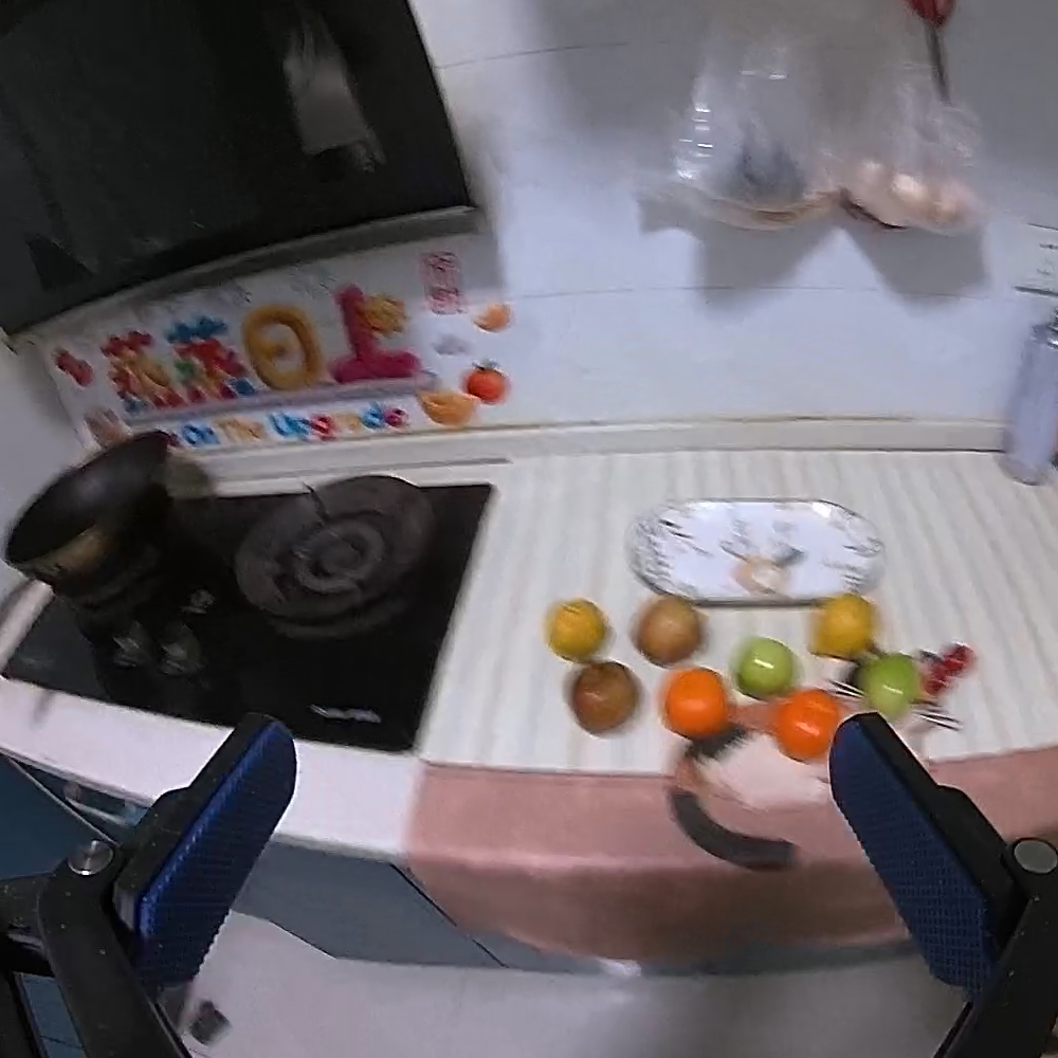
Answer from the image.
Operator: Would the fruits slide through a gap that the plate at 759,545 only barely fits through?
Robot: yes
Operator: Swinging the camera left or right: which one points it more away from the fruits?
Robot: left
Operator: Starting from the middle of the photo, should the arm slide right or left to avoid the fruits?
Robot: left
